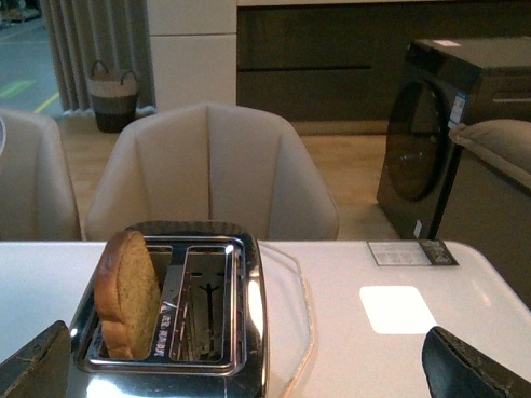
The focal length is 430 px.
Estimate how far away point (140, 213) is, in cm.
88.8
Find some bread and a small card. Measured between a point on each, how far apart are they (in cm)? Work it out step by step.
Bread: at (125, 291), depth ~ 31.8 cm
Small card: at (408, 254), depth ~ 72.1 cm
Offset in the image plane ~ 39.6 cm
Depth offset = 72.1 - 31.8 = 40.3 cm
Total distance = sqrt(offset in the image plane**2 + depth offset**2) = sqrt(39.6**2 + 40.3**2) = 56.5 cm
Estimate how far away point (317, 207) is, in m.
0.83
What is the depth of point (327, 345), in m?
0.56
